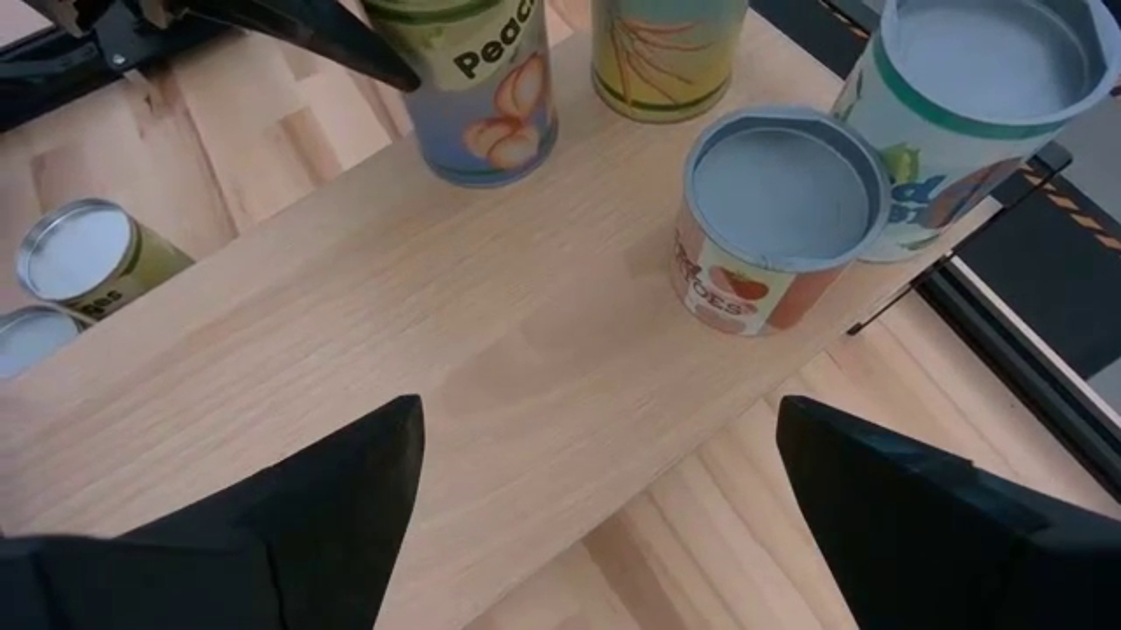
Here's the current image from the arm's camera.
1. Judging by the image, how wide do you think the tomato can located at (771, 217) is?
6.1 cm.
2. Any idea how far the peach-labelled can located at (482, 88) is from the tomato can located at (771, 217)?
11.3 cm.
